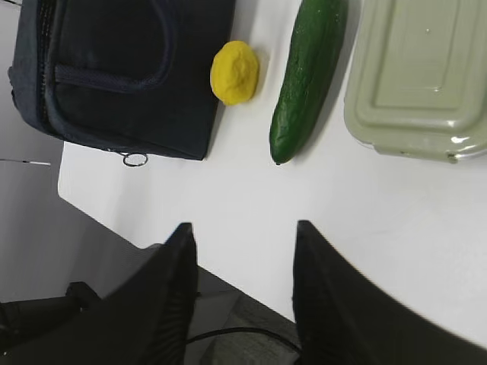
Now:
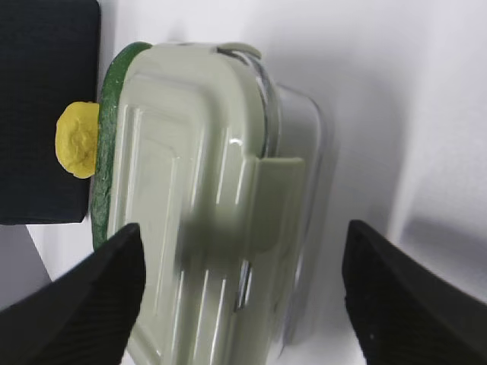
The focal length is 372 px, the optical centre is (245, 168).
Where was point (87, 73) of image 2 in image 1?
[227, 28]
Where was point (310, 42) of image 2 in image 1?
out of view
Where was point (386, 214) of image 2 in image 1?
out of view
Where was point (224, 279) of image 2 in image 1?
out of view
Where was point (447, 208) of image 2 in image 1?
out of view
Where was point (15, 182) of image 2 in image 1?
[169, 108]
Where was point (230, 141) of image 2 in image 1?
out of view
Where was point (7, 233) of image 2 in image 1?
[33, 234]
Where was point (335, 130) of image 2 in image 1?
out of view
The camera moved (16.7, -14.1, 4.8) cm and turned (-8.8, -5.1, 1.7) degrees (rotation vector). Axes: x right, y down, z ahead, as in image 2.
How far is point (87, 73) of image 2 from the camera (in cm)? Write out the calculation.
Same point in image 1: (227, 28)
Lens distortion: small
Corrected for the turn = (227, 28) rotated by (8.8, 5.1, -1.7) degrees = (255, -42)
Parallax in x = 255 - 87 = 168 px
Pixels from centre = 255 - 245 = 10 px
Depth = (focal length * move right - pixels from centre * move ahead) / parallax = (372 * 16.7 - 10 * 4.8) / 168 = (6212.4 - 48) / 168 = 6164.4 / 168 = 36.7 cm
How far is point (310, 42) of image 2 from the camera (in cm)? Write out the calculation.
Same point in image 1: out of view, so can't triangulate
Estimated depth ~ 16.1 cm
